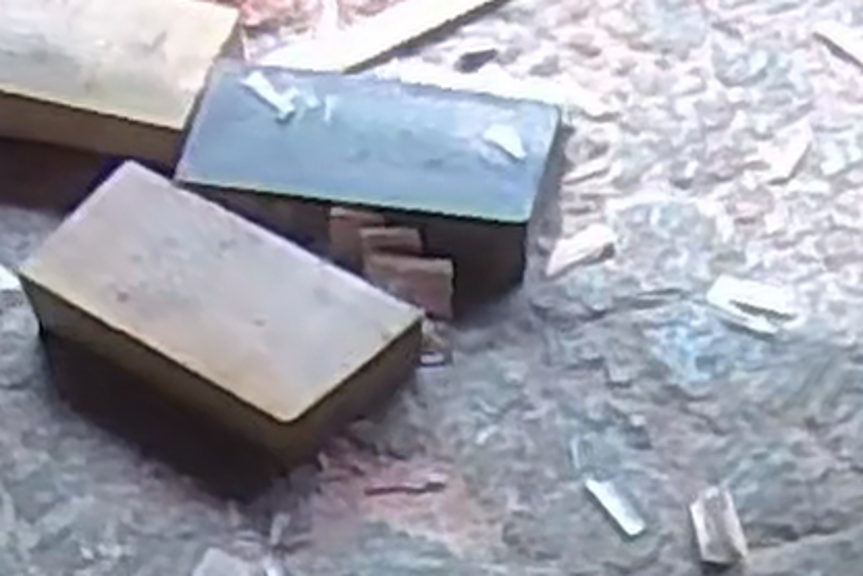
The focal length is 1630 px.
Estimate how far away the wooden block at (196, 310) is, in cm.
108.2
